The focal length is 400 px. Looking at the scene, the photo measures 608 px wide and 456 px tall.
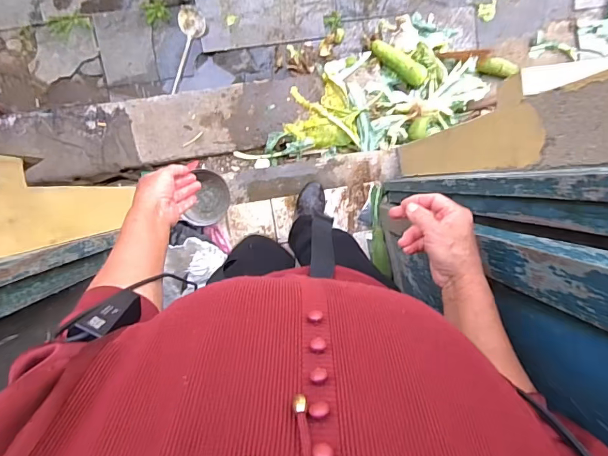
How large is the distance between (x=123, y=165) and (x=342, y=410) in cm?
148.6

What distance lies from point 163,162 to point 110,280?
3.679ft

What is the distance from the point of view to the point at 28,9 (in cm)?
154.3

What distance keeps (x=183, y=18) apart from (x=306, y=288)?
1559 millimetres

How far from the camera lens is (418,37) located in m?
1.565

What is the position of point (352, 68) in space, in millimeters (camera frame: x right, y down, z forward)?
(179, -585, 1470)

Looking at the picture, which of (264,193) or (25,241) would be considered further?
(264,193)

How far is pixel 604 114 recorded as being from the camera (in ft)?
1.535

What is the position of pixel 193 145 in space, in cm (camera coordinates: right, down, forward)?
(-40.9, -30.4, 147.9)

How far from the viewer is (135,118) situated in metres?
1.459

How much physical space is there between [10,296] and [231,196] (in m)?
0.783

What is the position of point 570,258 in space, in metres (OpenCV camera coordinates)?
(0.277, 0.031, 0.417)

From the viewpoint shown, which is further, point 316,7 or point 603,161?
point 316,7

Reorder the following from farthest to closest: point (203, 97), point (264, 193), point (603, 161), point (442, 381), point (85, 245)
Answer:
point (203, 97)
point (264, 193)
point (85, 245)
point (603, 161)
point (442, 381)

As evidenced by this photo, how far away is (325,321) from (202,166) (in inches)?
52.72

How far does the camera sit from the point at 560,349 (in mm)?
487

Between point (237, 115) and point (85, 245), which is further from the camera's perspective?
point (237, 115)

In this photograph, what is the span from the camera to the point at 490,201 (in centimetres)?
63.5

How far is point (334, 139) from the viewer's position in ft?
4.915

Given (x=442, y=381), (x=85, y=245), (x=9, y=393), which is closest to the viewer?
(x=9, y=393)

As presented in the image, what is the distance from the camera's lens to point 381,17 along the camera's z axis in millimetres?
1604

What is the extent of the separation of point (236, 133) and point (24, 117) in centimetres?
76.8

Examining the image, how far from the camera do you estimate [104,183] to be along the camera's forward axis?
1.507m
